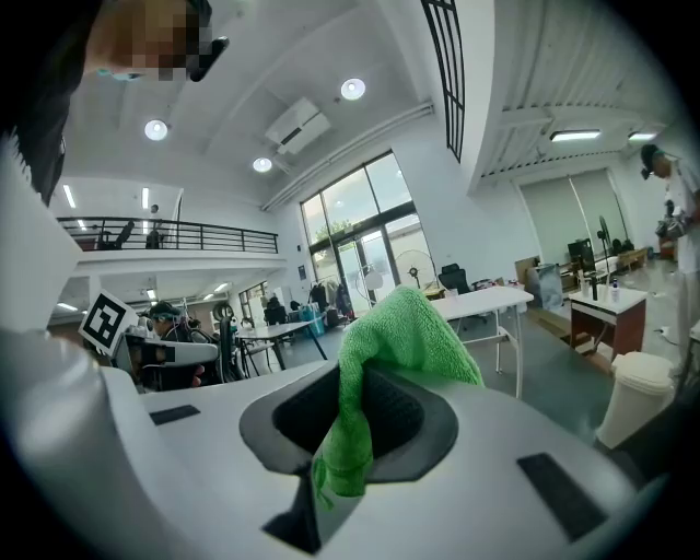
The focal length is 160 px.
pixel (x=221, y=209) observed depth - 4.1 m
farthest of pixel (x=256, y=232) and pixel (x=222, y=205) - Pixel (x=256, y=232)
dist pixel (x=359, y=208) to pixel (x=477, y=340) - 4.4 m
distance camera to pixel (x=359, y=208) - 4.6 m
